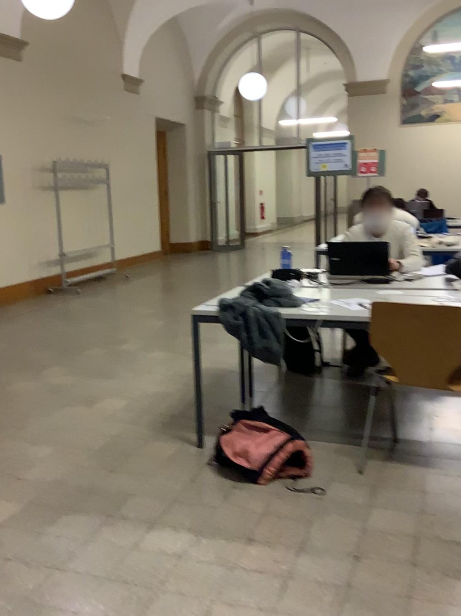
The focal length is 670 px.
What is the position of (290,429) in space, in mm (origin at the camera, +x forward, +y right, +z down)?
(3374, 300, 604)

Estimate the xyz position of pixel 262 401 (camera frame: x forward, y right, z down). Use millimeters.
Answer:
(4228, 200, 583)

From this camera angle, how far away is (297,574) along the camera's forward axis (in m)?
2.35

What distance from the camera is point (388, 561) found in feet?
7.94

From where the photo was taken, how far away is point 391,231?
4.41 m

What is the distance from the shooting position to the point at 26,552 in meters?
2.48

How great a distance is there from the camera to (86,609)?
2150 millimetres

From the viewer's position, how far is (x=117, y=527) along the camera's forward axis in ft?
8.71

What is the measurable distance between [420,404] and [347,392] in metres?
0.48

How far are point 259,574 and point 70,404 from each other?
2120 millimetres

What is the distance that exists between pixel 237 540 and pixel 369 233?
8.27 feet

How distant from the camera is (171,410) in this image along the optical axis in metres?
4.02

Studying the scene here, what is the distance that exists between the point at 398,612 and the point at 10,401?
2.84 metres

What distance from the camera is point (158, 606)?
217 centimetres

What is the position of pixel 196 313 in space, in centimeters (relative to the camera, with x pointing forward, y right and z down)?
(336, -17, 3)

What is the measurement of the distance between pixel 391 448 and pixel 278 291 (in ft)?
3.20

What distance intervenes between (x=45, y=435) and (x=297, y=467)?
142 cm

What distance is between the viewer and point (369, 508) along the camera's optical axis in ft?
9.24
